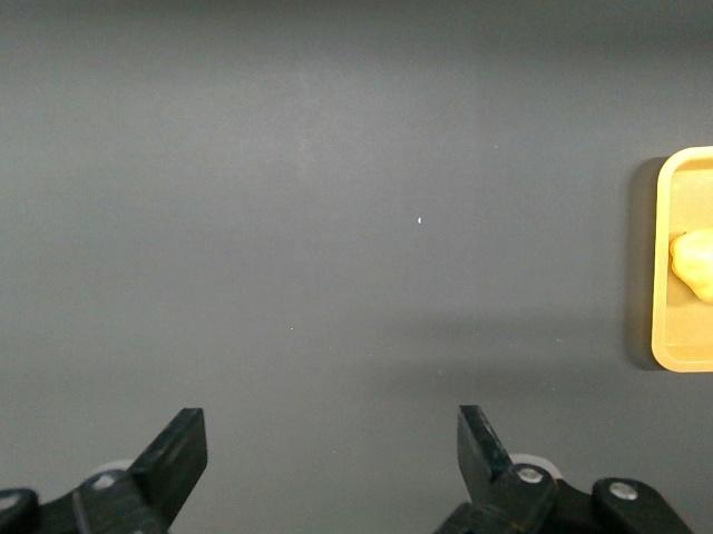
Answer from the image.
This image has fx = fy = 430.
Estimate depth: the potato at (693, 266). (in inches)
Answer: Maybe 19.0 in.
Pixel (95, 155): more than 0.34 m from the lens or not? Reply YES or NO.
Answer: YES
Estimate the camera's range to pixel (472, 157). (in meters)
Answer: The depth is 0.526 m.
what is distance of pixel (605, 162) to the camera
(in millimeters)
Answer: Approximately 515 mm.
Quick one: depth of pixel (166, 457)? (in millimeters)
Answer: 121 mm.
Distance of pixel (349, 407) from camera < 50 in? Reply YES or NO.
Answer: YES
